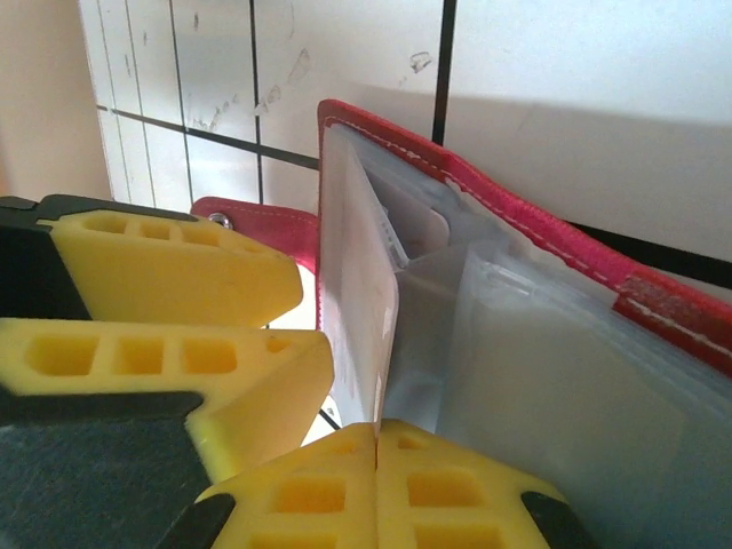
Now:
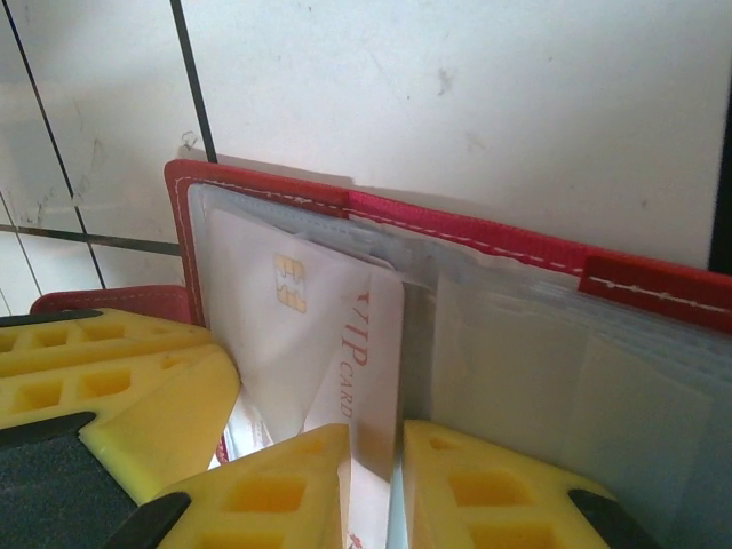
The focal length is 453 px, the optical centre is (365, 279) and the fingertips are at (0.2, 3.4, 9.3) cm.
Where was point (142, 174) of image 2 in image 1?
[345, 91]
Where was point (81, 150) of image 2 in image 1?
[282, 58]
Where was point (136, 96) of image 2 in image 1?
[369, 8]
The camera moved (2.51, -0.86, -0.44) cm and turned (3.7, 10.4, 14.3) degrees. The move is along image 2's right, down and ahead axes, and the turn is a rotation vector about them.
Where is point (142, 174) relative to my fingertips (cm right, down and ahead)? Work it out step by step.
In image 1: (345, 91)
Lens distortion: small
Without the rotation = (345, 91) rotated by (-3.7, -10.4, -14.3) degrees = (220, 140)
Disparity in x = 220 - 142 = 78 px
Pixels from centre = 220 - 365 = -145 px
Depth = (focal length * move right - pixels from centre * move ahead) / disparity = (453 * 2.51 - (-145) * (-0.44)) / 78 = (1137.03 - 63.8) / 78 = 1073.23 / 78 = 13.8 cm
Right of the camera = (x - centre x) * depth / focal length = (142 - 365) * 13.8 / 453 = -6.8 cm
Down from the camera = (y - centre y) * depth / focal length = (174 - 279) * 13.8 / 453 = -3.2 cm
From the fingertips = (right, down, depth) - fingertips = (-6.8, -3.2, 13.8) - (0.2, 3.4, 9.3) = (-7.0, -6.6, 4.5) cm
Between the fingers? no
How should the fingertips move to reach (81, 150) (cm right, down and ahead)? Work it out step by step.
In image 1: (282, 58)
Lens distortion: small
Without the rotation = (282, 58) rotated by (-3.7, -10.4, -14.3) degrees = (146, 119)
Disparity in x = 146 - 81 = 65 px
Pixels from centre = 146 - 365 = -219 px
Depth = (focal length * move right - pixels from centre * move ahead) / disparity = (453 * 2.51 - (-219) * (-0.44)) / 65 = (1137.03 - 96.36) / 65 = 1040.67 / 65 = 16.0 cm
Right of the camera = (x - centre x) * depth / focal length = (81 - 365) * 16.0 / 453 = -10.0 cm
Down from the camera = (y - centre y) * depth / focal length = (150 - 279) * 16.0 / 453 = -4.6 cm
From the fingertips = (right, down, depth) - fingertips = (-10.0, -4.6, 16.0) - (0.2, 3.4, 9.3) = (-10.2, -8.0, 6.7) cm
Between the fingers? no
